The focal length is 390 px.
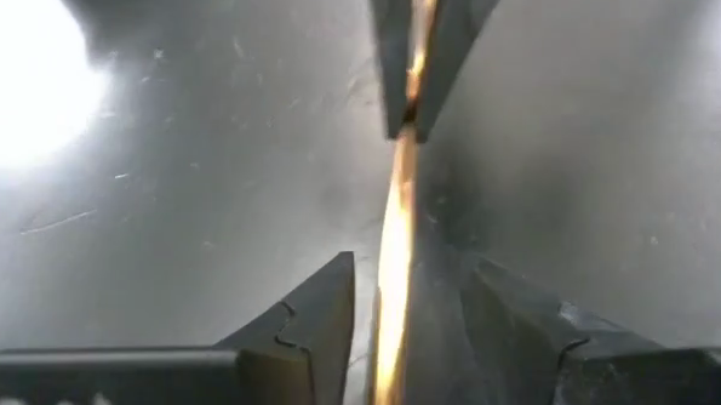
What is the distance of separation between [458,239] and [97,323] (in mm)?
162

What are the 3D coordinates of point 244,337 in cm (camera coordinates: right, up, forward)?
(-1.8, -2.1, 6.2)

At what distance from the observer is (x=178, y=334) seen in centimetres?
16.7

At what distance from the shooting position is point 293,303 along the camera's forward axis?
0.241 feet

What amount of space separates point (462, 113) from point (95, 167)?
0.642ft

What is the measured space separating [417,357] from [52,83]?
272mm

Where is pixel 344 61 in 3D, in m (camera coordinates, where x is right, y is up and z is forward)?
(-0.009, 0.078, 0.216)

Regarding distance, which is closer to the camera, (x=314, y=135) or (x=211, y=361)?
(x=211, y=361)

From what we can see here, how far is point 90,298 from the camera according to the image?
18.1cm

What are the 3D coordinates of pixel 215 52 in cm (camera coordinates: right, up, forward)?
(-8.7, 9.0, 23.6)

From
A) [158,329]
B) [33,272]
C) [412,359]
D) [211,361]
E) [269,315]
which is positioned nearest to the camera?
[211,361]

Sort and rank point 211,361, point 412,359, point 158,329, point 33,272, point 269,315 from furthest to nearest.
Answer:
point 33,272 → point 158,329 → point 412,359 → point 269,315 → point 211,361

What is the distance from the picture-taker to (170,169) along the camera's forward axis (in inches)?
8.07

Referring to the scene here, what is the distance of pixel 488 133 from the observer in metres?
0.182

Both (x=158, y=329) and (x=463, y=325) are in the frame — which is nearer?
(x=463, y=325)

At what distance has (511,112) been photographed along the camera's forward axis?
0.607 feet

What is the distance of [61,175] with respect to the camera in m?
0.215

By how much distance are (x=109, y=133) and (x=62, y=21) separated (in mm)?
121

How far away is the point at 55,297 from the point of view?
7.26 inches

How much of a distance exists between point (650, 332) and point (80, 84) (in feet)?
1.050

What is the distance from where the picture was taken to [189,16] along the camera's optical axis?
0.835 feet

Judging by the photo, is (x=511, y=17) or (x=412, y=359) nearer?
(x=412, y=359)
